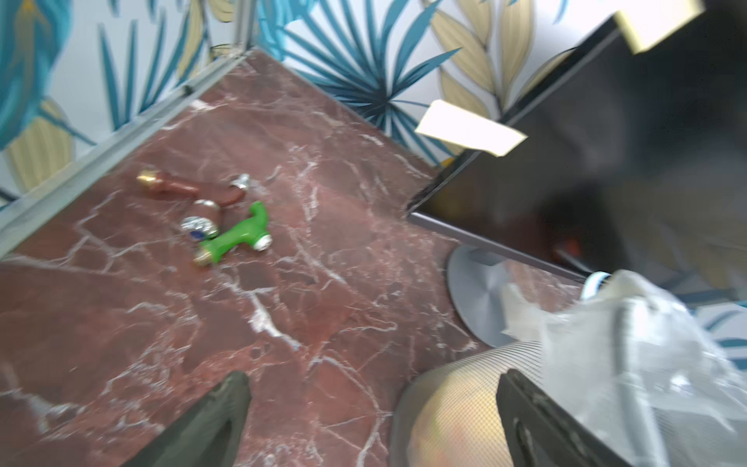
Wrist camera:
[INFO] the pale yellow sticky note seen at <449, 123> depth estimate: 15 cm
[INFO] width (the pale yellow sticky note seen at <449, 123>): 2 cm
